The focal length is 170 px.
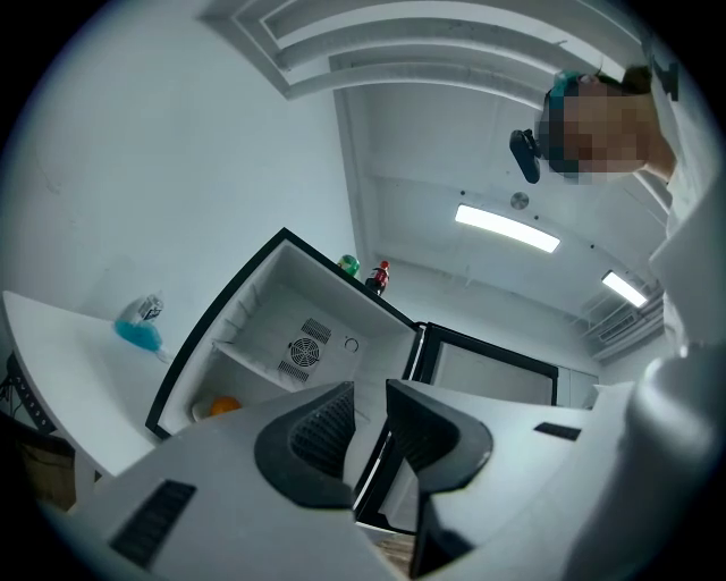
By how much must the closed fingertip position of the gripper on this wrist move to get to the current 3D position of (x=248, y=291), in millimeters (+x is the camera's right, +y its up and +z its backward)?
(-227, 56, -177)

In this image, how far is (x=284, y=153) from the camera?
0.797 meters

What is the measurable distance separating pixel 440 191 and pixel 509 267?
1559 mm

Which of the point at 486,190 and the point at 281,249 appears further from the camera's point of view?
the point at 486,190

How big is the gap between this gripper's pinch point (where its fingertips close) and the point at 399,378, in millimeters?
284

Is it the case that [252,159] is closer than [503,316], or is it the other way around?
[252,159]

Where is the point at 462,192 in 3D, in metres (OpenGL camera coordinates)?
(1.137, 1.175, -1.691)

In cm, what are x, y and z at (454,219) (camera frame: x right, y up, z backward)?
(116.5, 95.4, -200.3)

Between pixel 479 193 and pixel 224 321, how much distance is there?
234.8cm

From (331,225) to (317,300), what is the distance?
127.4 cm

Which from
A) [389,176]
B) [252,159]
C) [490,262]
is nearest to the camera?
[252,159]

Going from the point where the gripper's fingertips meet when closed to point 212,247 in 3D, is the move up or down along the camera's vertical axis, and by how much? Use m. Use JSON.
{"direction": "up", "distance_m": 0.258}

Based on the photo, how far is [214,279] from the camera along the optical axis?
2.231 ft

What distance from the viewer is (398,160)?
1.678m

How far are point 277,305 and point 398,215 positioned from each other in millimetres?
2307

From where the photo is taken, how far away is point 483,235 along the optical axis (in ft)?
6.465

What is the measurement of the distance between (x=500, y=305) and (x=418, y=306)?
148.1 cm

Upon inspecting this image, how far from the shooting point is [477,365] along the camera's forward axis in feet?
1.087

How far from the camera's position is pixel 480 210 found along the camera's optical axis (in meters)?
1.355

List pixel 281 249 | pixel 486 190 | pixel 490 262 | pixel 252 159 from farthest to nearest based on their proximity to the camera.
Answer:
pixel 490 262 → pixel 486 190 → pixel 252 159 → pixel 281 249

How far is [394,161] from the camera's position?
5.598ft

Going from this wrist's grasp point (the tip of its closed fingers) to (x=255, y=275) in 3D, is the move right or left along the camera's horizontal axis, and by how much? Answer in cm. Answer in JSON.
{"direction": "left", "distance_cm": 20.7}

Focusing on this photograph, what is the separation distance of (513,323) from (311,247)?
10.790 feet

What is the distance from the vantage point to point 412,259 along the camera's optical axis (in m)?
2.879

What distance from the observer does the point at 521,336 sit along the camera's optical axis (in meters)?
2.196

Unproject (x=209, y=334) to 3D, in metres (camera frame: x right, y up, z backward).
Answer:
(-0.250, -0.067, -0.215)
